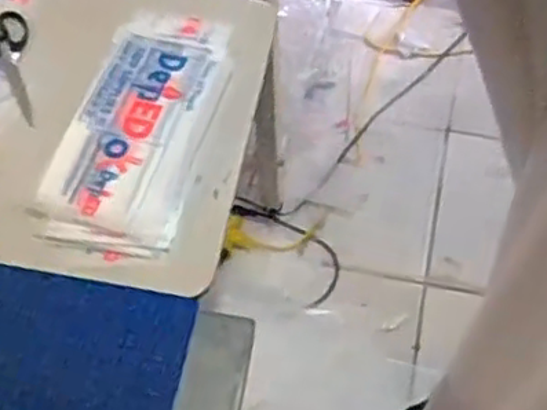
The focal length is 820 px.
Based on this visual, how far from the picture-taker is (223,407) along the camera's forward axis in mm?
600

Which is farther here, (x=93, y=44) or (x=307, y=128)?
(x=307, y=128)

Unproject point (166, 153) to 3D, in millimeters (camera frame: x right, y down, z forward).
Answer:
(-109, -53, 838)

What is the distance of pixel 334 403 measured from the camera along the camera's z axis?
1503mm

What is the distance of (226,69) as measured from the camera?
0.899 m

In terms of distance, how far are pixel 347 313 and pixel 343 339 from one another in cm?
6.2

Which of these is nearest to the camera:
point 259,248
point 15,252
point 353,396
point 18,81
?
point 15,252

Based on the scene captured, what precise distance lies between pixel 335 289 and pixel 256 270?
0.161 metres

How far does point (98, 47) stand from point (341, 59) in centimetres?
89.4

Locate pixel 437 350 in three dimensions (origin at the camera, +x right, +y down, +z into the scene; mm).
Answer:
(317, 280, 1609)

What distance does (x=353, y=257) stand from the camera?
66.30 inches

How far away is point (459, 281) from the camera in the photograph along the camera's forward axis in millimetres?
1654

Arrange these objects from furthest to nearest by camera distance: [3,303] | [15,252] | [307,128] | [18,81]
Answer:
[307,128] > [18,81] > [15,252] > [3,303]

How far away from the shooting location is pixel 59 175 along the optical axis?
82.5cm

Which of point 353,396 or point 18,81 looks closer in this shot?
point 18,81

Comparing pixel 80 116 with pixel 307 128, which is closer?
pixel 80 116

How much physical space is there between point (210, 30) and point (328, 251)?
0.843 meters

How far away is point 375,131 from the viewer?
1.806 meters

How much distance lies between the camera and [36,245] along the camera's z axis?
0.808 meters

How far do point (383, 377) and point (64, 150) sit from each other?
88.4 centimetres

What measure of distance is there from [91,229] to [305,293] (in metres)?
0.876

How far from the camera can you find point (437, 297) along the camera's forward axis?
5.410 ft

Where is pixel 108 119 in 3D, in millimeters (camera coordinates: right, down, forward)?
(-173, -90, 861)
